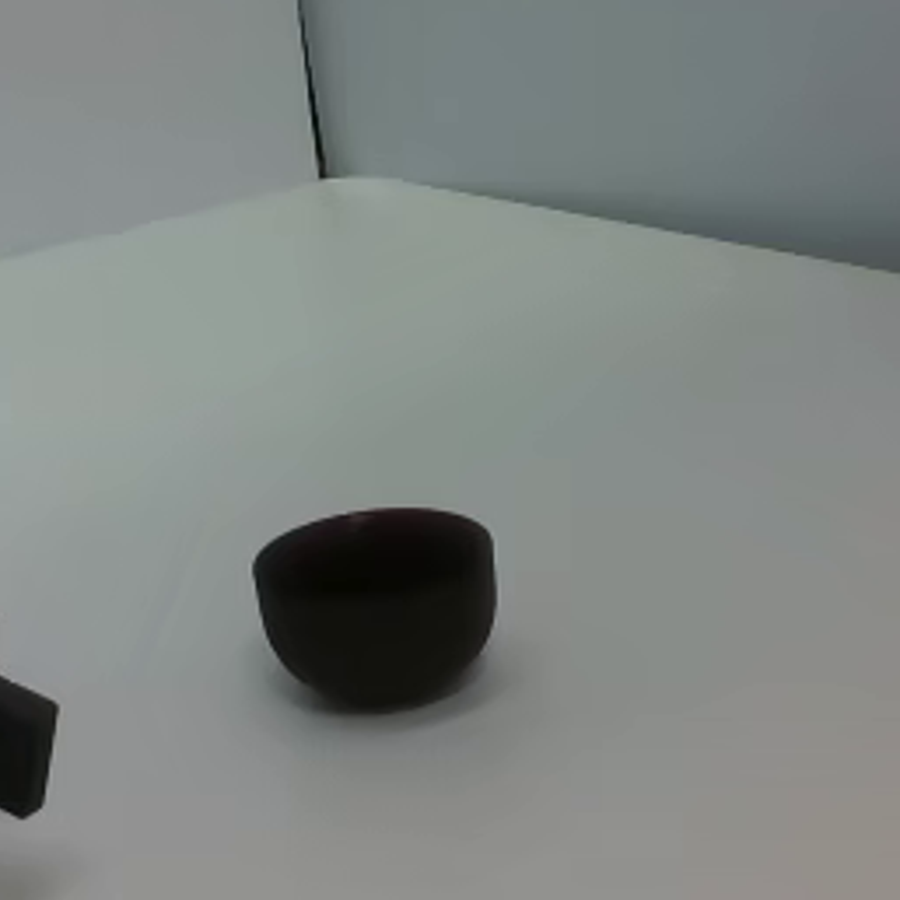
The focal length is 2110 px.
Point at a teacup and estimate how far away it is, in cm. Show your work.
Pixel: (376, 604)
Endpoints: (260, 611), (495, 611)
Span in pixels = 495 - 260 = 235 px
Physical span: about 4.9 cm
Distance = focal length * physical span / span in pixels = 2110 * 4.9 / 235 = 44.0 cm
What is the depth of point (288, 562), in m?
0.455
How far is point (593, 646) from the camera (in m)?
0.459
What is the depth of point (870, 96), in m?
0.722
